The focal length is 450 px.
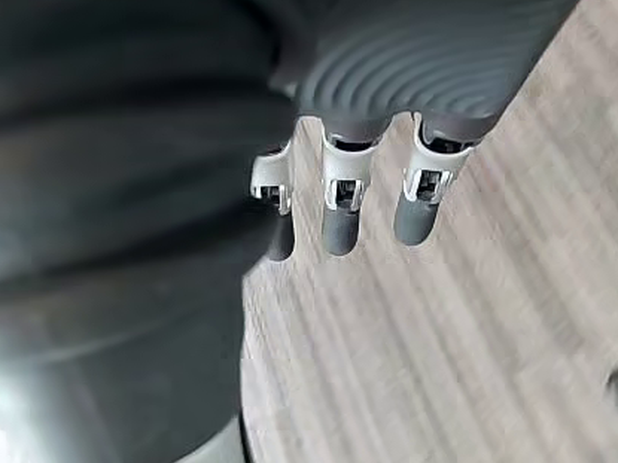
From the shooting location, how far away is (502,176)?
1.971 ft

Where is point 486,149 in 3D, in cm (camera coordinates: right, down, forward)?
(23.7, -10.7, 62.2)

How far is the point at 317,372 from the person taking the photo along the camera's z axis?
0.667 m

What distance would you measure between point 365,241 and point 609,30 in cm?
39.4

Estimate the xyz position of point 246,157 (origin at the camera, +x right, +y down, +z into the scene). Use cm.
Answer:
(-0.9, -1.0, 6.5)

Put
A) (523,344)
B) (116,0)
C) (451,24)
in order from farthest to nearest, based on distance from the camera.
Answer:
(523,344) > (451,24) > (116,0)

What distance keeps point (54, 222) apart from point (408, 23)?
6.0 cm

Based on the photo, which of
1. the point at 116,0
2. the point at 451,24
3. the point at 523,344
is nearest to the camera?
the point at 116,0

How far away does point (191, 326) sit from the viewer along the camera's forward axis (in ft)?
0.197

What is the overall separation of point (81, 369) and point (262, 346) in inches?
27.34

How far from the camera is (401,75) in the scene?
0.087 metres

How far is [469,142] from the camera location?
5.35 inches

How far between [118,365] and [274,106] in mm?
41

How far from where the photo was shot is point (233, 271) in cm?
6.4

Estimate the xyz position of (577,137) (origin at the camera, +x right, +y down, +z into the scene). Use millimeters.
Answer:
(326, -112, 568)

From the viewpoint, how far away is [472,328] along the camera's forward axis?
22.67 inches

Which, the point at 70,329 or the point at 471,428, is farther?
the point at 471,428

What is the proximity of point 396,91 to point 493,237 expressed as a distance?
54.6 centimetres

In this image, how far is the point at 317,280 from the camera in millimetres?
704

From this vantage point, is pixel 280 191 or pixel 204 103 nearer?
pixel 204 103

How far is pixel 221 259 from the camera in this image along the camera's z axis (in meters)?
0.062

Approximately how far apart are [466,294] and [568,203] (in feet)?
0.525

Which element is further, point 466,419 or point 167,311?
point 466,419
